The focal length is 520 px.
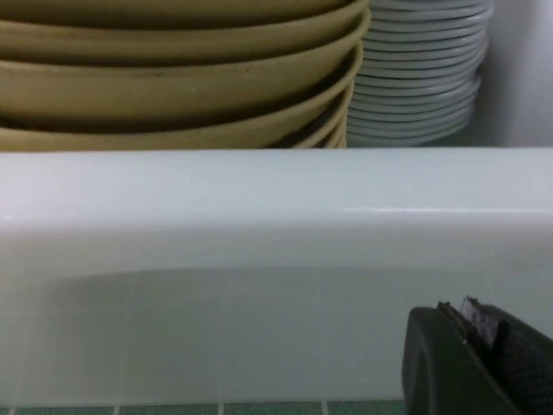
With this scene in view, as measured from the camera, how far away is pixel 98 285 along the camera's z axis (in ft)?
0.476

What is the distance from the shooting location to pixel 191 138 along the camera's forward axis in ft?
0.510

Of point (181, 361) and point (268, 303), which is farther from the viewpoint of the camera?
point (181, 361)

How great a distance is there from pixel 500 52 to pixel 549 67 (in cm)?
5.8

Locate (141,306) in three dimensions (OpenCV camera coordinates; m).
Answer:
(-0.041, 0.030, 0.158)

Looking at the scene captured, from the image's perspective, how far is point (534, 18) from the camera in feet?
1.104

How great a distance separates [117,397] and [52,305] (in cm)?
9.0

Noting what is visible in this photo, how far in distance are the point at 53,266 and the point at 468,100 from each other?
322 mm

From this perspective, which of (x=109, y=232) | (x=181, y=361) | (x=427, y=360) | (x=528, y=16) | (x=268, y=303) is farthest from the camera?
(x=528, y=16)

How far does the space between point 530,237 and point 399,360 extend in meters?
0.090

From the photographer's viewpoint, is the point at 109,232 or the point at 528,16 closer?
the point at 109,232

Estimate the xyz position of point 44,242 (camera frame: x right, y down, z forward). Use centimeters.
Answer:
(-5.7, 0.9, 12.7)

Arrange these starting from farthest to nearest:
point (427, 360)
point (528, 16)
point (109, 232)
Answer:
1. point (528, 16)
2. point (109, 232)
3. point (427, 360)

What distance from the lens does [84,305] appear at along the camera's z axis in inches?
6.16

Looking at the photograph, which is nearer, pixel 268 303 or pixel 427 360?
pixel 427 360

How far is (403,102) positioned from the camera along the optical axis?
13.88 inches

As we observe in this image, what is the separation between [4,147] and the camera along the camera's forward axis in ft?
0.479

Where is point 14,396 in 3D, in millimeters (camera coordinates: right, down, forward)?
(-113, 82, 221)

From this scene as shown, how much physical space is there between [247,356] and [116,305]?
6.0 cm

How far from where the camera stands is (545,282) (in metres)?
0.150

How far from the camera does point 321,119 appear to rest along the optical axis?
19.9cm

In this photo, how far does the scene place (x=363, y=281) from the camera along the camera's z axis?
0.149m
